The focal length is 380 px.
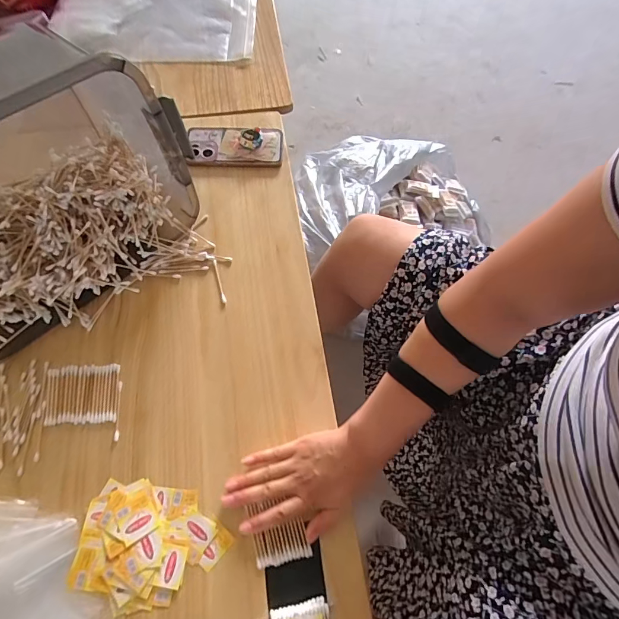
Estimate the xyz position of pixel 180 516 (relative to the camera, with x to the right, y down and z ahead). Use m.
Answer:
(-0.148, 0.237, 0.434)

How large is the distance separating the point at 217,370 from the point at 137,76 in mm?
346

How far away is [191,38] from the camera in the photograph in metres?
0.803

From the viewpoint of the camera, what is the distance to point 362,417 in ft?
1.348

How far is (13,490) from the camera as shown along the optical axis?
1.416 ft

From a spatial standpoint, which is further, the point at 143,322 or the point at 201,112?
the point at 201,112

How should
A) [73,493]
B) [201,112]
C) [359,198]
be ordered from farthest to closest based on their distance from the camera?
1. [359,198]
2. [201,112]
3. [73,493]

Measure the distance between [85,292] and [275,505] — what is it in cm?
37.8

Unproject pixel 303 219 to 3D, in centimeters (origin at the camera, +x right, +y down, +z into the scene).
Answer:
(-1.7, -24.8, 104.0)

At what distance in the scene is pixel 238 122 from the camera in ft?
2.226

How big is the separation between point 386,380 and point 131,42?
83.9cm

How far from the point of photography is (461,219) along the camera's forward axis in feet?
3.668

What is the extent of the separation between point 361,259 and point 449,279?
0.142 metres

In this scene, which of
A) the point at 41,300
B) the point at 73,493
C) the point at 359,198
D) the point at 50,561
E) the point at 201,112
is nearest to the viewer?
the point at 50,561

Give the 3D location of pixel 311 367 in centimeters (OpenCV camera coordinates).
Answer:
(0.3, 7.7, 49.8)

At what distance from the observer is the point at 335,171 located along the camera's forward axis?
1.158 m

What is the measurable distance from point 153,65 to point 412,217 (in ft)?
2.307

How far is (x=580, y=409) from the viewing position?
1.231 feet

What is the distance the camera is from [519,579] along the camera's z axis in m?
0.425

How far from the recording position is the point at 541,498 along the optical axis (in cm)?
39.4

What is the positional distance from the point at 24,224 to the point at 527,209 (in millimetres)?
1367

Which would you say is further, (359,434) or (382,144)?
(382,144)

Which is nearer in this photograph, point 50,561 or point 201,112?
point 50,561
